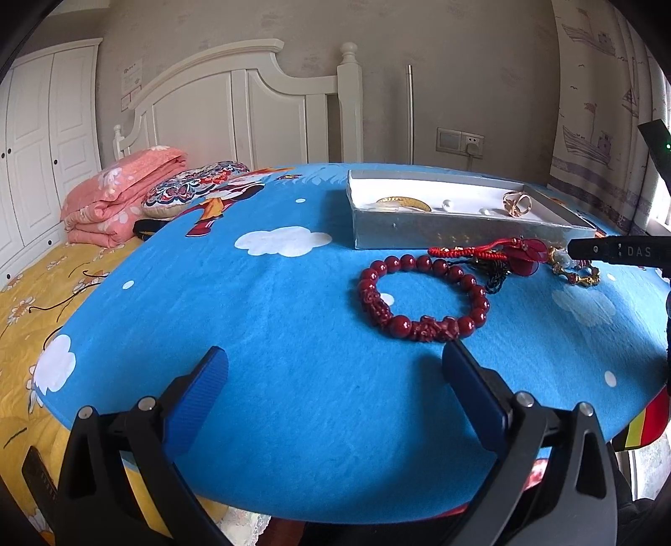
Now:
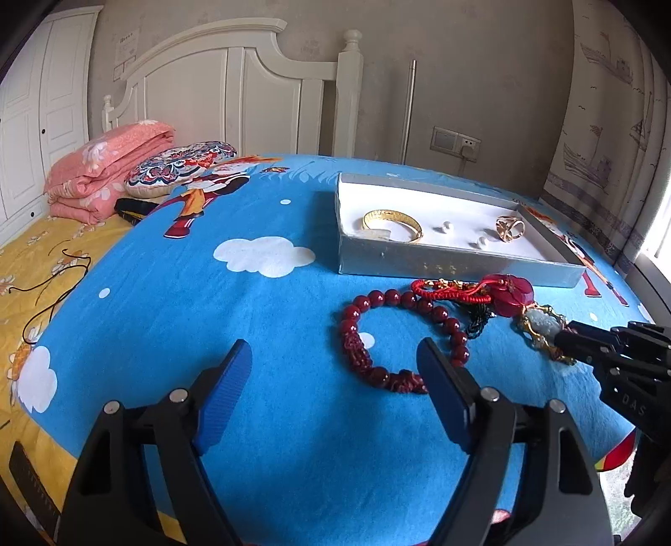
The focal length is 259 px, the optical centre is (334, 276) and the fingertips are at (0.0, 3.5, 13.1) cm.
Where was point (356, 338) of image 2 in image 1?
[375, 292]
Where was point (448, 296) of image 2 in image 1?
[462, 253]
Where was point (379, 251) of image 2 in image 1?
[392, 223]
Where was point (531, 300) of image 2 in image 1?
[546, 257]
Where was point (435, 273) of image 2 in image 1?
[450, 242]
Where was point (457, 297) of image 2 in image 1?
[472, 254]
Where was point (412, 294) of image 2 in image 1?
[426, 256]
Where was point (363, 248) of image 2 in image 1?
[377, 221]
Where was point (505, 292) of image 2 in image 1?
[519, 250]
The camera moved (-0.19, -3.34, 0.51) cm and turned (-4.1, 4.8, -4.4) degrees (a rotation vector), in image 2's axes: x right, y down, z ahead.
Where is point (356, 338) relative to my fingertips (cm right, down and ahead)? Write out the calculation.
Match in image 1: (375, 292)
Lens distortion: small
With the camera's turn undone = (375, 292) rotated by (4.1, -4.8, 4.4) degrees = (352, 276)
Shift in y = 276 - 338 = -62 px
Pixels from centre = 276 - 276 = 0 px
Depth = (focal length * move down - pixels from centre * move ahead) / shift = (259 * (-3.34) - 0 * 0.51) / (-62) = (-865.06 - 0) / (-62) = -865.06 / (-62) = 14.0 cm
Right of the camera = (x - centre x) * depth / focal length = (356 - 334) * 14.0 / 259 = 1.2 cm
Down from the camera = (y - centre y) * depth / focal length = (338 - 276) * 14.0 / 259 = 3.4 cm
From the fingertips = (right, down, depth) - fingertips = (1.2, 3.4, 14.0) - (0.0, 3.5, 13.1) = (1.2, -0.1, 0.9) cm
Between the fingers? maybe
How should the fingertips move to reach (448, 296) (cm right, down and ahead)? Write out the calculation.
Match in image 1: (462, 253)
Lens distortion: small
With the camera's turn undone = (462, 253) rotated by (4.1, -4.8, 4.4) degrees = (439, 244)
Shift in y = 244 - 296 = -52 px
Pixels from centre = 244 - 276 = -32 px
Depth = (focal length * move down - pixels from centre * move ahead) / shift = (259 * (-3.34) - (-32) * 0.51) / (-52) = (-865.06 - (-16.32)) / (-52) = -848.74 / (-52) = 16.3 cm
Right of the camera: about 7.7 cm
Down from the camera: about 1.4 cm
From the fingertips = (right, down, depth) - fingertips = (7.7, 1.4, 16.3) - (0.0, 3.5, 13.1) = (7.7, -2.1, 3.2) cm
Between the fingers? no
